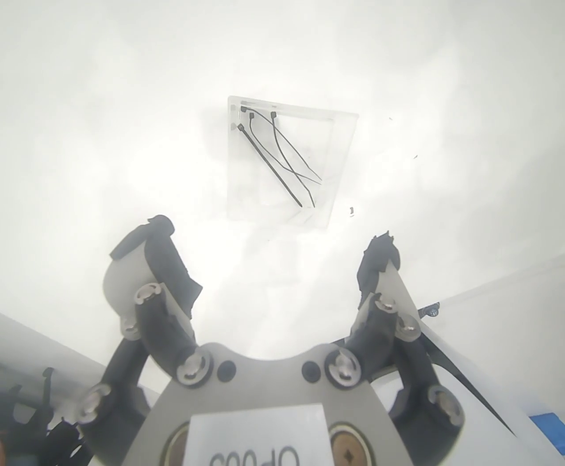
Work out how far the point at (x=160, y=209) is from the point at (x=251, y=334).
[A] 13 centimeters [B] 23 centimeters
B
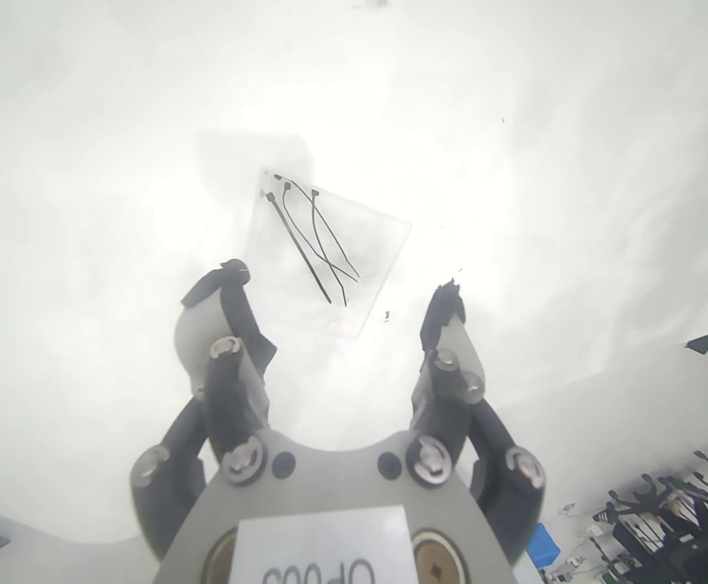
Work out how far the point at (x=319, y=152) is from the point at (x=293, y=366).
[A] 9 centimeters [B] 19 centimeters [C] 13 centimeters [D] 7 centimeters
B
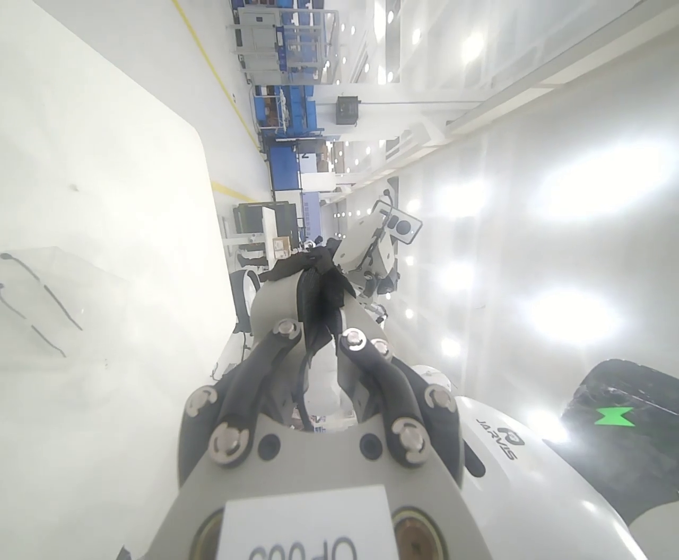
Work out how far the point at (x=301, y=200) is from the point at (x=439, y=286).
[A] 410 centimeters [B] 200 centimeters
A
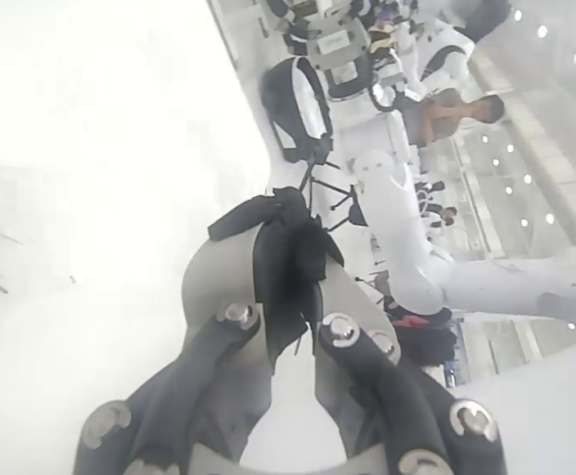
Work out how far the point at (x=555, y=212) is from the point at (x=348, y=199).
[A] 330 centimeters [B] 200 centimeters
A
